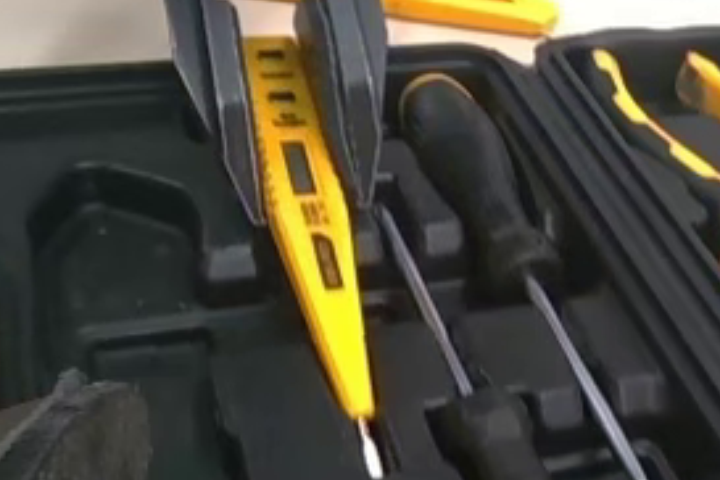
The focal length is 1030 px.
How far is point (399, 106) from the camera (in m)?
0.302
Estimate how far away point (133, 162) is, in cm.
26.4
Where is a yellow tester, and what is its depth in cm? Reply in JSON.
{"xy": [312, 228], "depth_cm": 24.3}
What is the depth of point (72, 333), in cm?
23.2
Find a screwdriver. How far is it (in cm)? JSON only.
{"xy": [457, 146], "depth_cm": 27.7}
